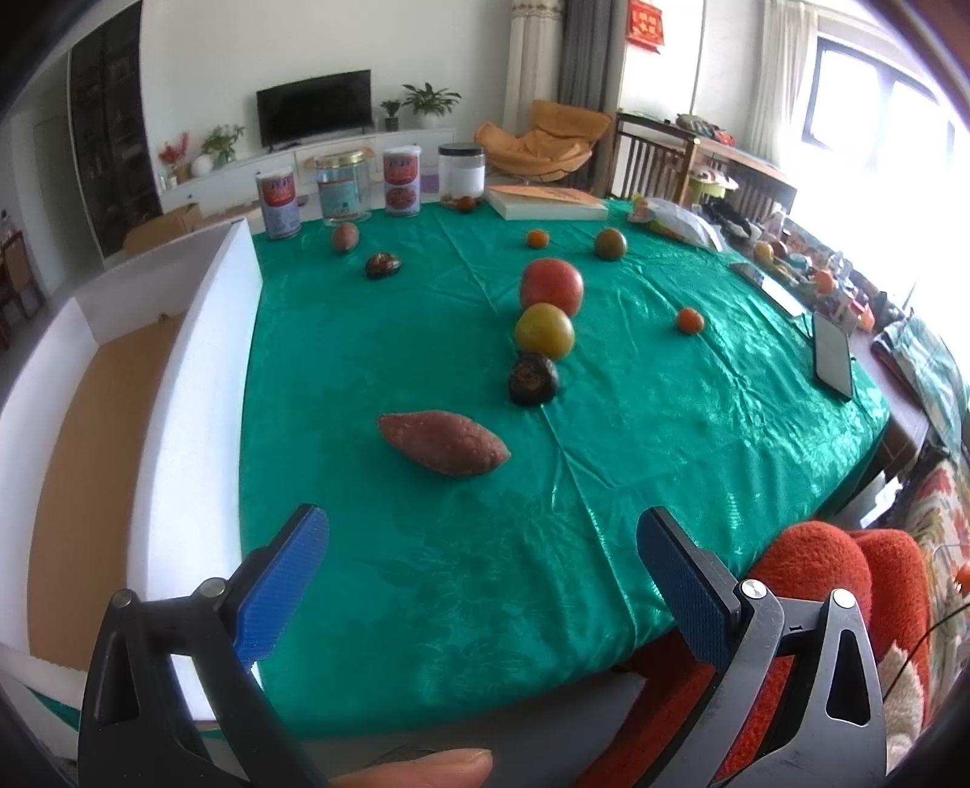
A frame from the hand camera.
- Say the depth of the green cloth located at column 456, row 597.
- 19.7 cm.
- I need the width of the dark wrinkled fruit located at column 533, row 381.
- 3.9 cm.
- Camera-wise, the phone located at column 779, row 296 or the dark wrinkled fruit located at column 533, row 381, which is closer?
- The dark wrinkled fruit.
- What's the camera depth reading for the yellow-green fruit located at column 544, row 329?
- 30.8 cm.
